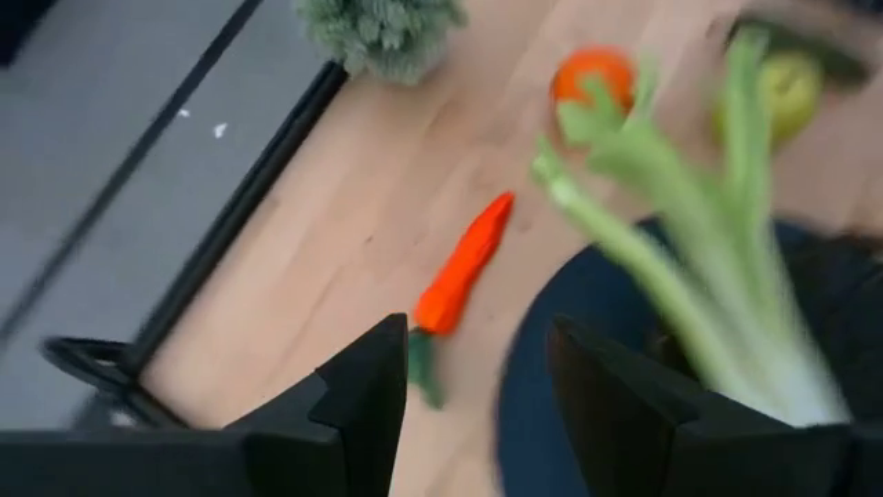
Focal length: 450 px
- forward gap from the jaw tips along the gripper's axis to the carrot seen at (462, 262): 10.6in
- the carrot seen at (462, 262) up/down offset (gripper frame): down: 3.4in
